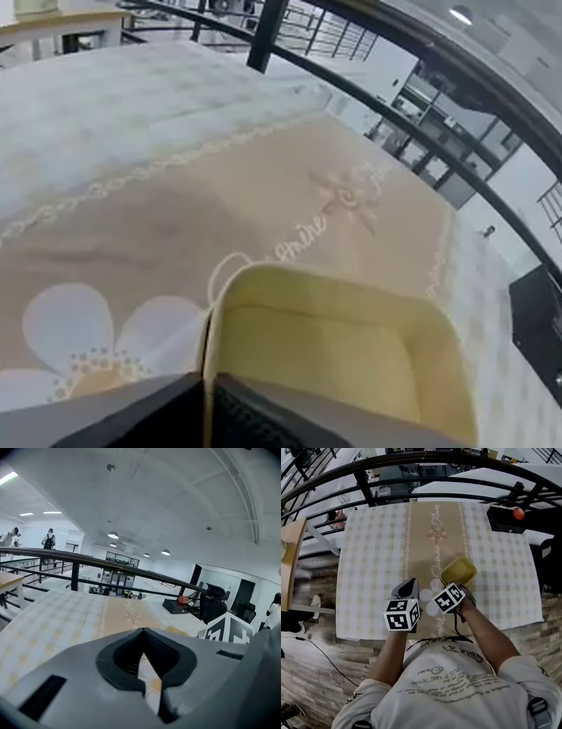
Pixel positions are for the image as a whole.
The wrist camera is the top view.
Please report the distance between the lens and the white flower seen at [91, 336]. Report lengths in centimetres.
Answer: The camera is 13.3 cm from the white flower seen at [91, 336].
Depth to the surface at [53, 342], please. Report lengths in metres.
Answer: About 0.118 m from the camera.
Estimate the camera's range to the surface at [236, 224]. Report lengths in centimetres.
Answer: 25.2 cm, roughly.
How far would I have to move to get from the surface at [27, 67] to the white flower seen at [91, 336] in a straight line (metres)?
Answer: About 0.501 m, straight-line.
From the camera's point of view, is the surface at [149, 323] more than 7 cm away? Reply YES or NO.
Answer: YES
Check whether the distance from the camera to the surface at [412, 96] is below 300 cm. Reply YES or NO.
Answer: NO
